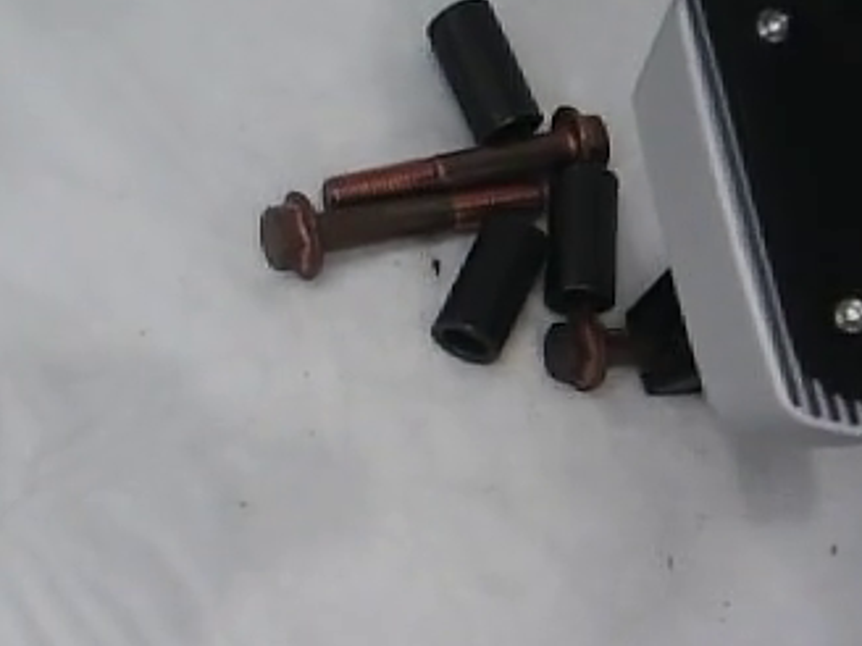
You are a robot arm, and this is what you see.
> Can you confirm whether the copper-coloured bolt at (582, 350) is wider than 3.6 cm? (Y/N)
N
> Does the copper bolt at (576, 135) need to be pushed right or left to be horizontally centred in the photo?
Left
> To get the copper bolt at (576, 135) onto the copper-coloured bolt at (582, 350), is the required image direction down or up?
Down
